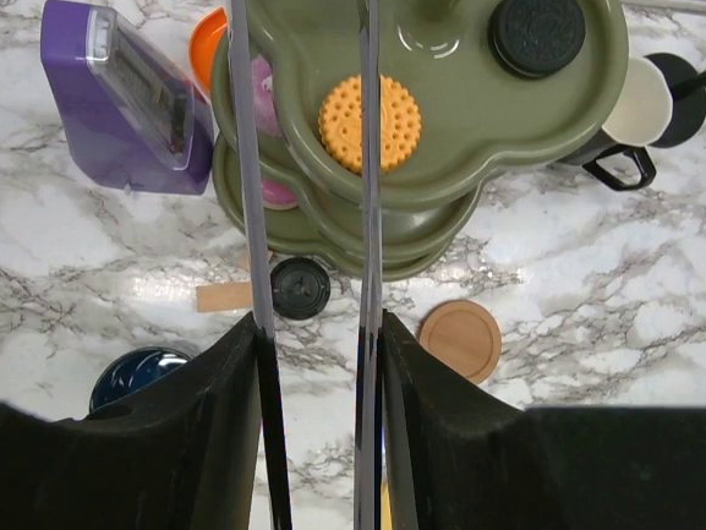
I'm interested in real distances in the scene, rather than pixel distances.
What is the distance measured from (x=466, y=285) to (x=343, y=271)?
134mm

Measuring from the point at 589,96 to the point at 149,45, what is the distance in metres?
0.277

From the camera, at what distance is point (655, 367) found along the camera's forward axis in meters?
0.539

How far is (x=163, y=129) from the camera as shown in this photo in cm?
35.3

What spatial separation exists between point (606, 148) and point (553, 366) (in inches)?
9.00

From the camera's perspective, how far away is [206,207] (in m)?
0.456

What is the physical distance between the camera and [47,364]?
0.421 m

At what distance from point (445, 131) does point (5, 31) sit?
441mm

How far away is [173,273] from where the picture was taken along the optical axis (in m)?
0.447

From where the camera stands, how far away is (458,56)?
0.238 meters

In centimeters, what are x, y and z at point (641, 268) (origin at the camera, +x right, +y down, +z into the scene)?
(32.7, 0.4, 54.4)

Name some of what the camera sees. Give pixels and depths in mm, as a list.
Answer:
- orange biscuit (399, 123): 225 mm

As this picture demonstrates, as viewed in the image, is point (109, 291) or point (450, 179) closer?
point (450, 179)

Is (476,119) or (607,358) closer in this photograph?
(476,119)

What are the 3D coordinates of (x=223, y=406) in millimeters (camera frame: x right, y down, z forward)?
(-24, 26, 87)

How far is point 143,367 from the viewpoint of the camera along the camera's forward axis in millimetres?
363

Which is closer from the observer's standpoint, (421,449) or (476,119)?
(421,449)

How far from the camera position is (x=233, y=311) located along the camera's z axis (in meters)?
0.454
